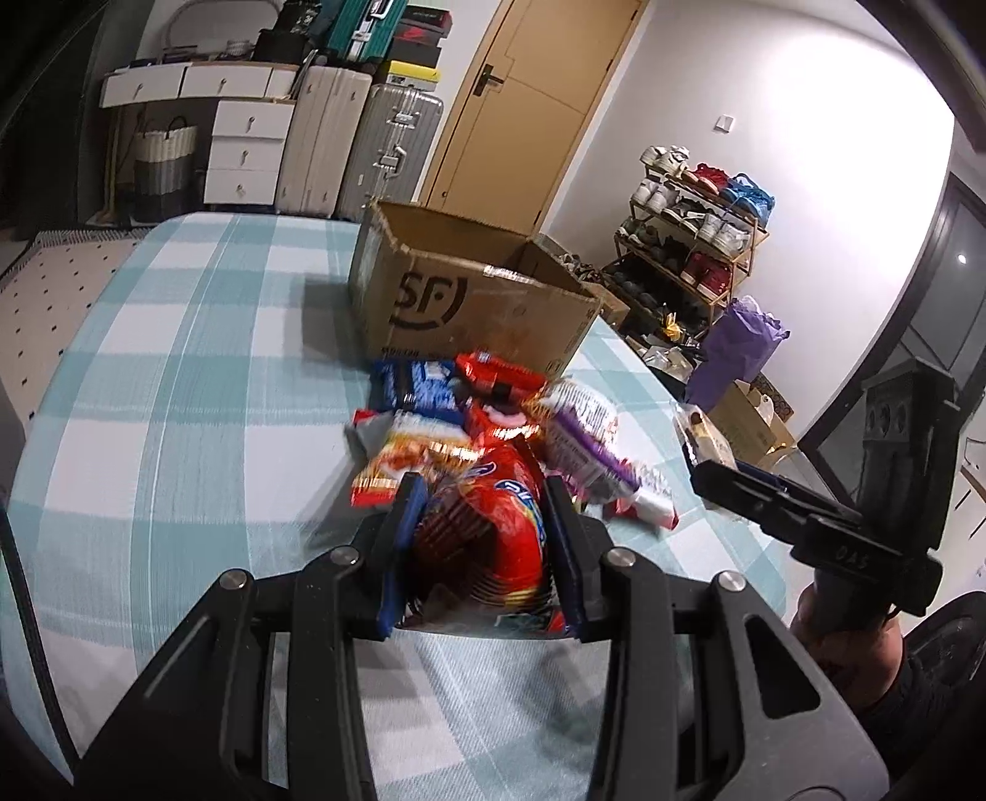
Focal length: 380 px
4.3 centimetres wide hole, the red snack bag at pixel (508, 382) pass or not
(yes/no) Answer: yes
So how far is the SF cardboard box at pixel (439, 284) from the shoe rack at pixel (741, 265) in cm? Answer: roughly 170.0 centimetres
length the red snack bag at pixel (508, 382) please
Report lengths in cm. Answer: roughly 6.3 centimetres
